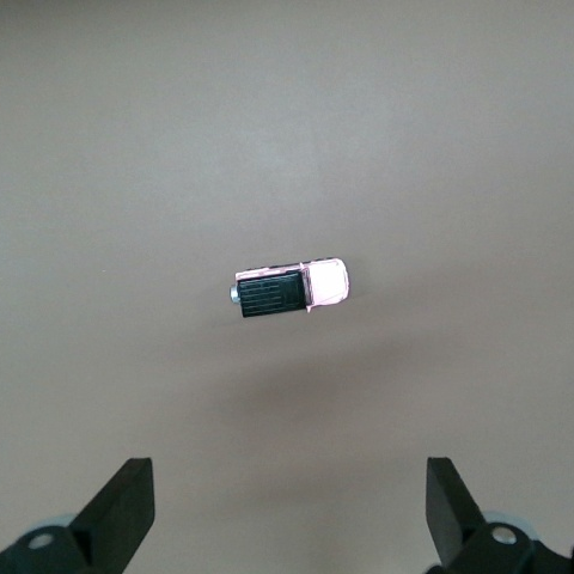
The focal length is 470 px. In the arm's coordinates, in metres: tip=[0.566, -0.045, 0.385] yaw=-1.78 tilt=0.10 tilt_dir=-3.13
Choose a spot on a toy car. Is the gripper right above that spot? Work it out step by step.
Toy car: at (307, 286)
Going straight down, the gripper lands at: (303, 290)
Gap right in the picture ≈ 0.004 m
Gap up in the picture ≈ 0.002 m
Picture right, in the arm's axes = (cos(yaw), sin(yaw)) = (cos(-1.78), sin(-1.78)) = (-0.208, -0.978)
Picture up, in the arm's axes = (-sin(yaw), cos(yaw)) = (0.978, -0.208)
Move = gap right · picture right + gap up · picture up = 0.004 · (-0.208, -0.978) + 0.002 · (0.978, -0.208) = (0.001, -0.004) m
New position = tip + move = (0.566, -0.045) + (0.001, -0.004) = (0.567, -0.049) m
Length of the move = √(0.001² + (-0.004)²) = 0.004 m
Lined up (within 0.02 m)? 0.004 < 0.02, so yes
